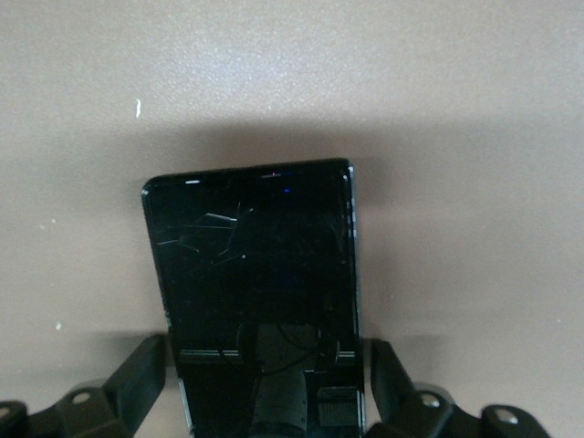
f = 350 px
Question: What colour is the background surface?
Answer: It's a pale beige-grey.

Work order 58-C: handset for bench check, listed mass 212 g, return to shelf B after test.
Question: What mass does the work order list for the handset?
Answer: The work order lists a mass of 212 g.

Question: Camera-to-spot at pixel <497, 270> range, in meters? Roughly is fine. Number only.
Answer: 0.13

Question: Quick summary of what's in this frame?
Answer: A glossy dark phone sits between two gripper fingers over a plain, pale surface.

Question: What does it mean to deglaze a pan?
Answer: Loosening browned bits with liquid

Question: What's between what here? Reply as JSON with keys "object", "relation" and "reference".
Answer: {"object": "phone", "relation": "between", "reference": "gripper fingers"}

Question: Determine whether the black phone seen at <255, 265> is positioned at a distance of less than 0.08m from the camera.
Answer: No

